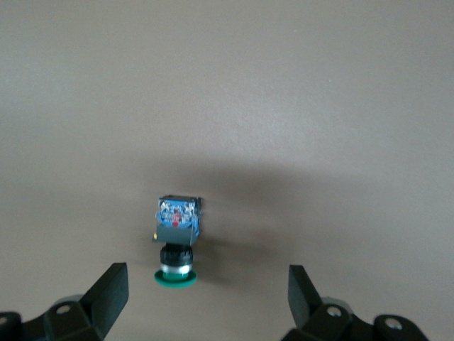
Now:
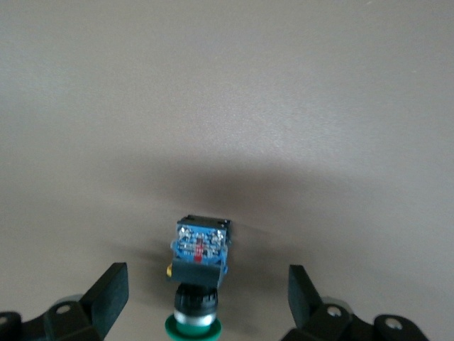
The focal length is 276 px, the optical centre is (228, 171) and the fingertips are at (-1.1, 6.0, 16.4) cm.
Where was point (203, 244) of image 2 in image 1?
[178, 214]
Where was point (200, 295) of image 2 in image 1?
[178, 251]
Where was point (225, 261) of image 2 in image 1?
[196, 226]
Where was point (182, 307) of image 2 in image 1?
[165, 260]
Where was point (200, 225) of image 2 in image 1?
[176, 200]
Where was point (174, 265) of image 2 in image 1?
[158, 230]
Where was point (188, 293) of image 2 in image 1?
[169, 250]
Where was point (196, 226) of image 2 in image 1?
[173, 200]
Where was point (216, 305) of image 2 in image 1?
[191, 259]
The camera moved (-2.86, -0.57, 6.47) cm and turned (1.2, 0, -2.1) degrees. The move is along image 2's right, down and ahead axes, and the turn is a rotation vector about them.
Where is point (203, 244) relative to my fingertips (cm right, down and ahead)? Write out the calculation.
In image 1: (178, 214)
Lens distortion: small
With the camera's turn undone = (178, 214) rotated by (-1.2, 0, 2.1) degrees = (176, 218)
Shift in x = 176 − 203 = -27 px
Pixels from centre = 176 − 228 = -52 px
Depth = (focal length × move right − pixels from centre × move ahead) ÷ shift = (276 × (-2.86) − (-52) × 6.47) ÷ (-27) = (-789.36 − (-336.44)) ÷ (-27) = -452.92 ÷ (-27) = 16.8 cm
Right of the camera = (x − centre x) × depth ÷ focal length = (203 − 228) × 16.8 ÷ 276 = -1.5 cm
Down from the camera = (y − centre y) × depth ÷ focal length = (244 − 171) × 16.8 ÷ 276 = 4.4 cm
From the fingertips = (right, down, depth) − fingertips = (-1.5, 4.4, 16.8) − (-1.1, 6.0, 16.4) = (-0.4, -1.6, 0.4) cm
Between the fingers? maybe
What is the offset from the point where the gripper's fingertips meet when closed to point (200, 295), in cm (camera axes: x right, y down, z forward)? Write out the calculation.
In image 1: (178, 251)
Lens distortion: small
With the camera's turn undone = (178, 251) rotated by (-1.2, 0, 2.1) degrees = (175, 255)
Shift in y = 255 − 295 = -40 px
Pixels from centre = 255 − 171 = 84 px
Depth = (focal length × move down − pixels from centre × move ahead) ÷ shift = (276 × (-0.57) − 84 × 6.47) ÷ (-40) = (-157.32 − 543.48) ÷ (-40) = -700.8 ÷ (-40) = 17.5 cm
Right of the camera = (x − centre x) × depth ÷ focal length = (200 − 228) × 17.5 ÷ 276 = -1.8 cm
Down from the camera = (y − centre y) × depth ÷ focal length = (295 − 171) × 17.5 ÷ 276 = 7.9 cm
From the fingertips = (right, down, depth) − fingertips = (-1.8, 7.9, 17.5) − (-1.1, 6.0, 16.4) = (-0.7, 1.9, 1.1) cm
Between the fingers? no
